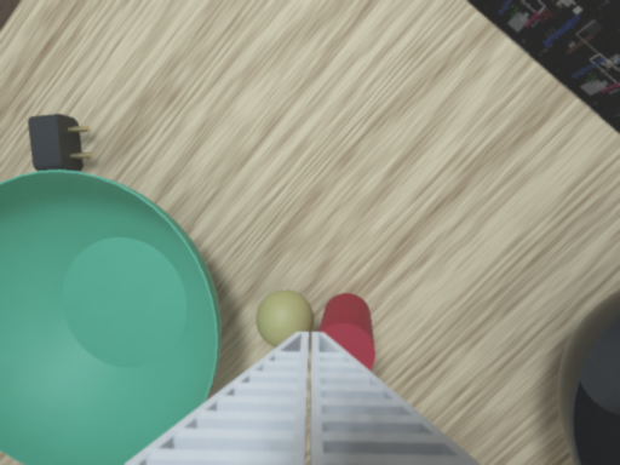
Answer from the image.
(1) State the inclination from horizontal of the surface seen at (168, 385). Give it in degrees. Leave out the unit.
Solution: 41
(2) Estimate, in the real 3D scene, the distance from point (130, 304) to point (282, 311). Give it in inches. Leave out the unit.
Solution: 5.2
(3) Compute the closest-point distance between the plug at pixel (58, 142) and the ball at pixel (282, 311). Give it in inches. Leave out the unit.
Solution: 6.4
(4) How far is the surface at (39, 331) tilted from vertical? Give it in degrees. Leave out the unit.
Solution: 50
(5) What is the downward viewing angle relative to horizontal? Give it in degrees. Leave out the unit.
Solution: 81
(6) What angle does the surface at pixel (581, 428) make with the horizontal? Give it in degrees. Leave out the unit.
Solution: 54
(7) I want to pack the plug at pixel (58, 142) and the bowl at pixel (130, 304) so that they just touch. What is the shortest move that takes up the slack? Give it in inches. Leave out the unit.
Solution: 0.9
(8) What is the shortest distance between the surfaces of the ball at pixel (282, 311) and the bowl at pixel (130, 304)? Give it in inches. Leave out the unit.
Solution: 1.0
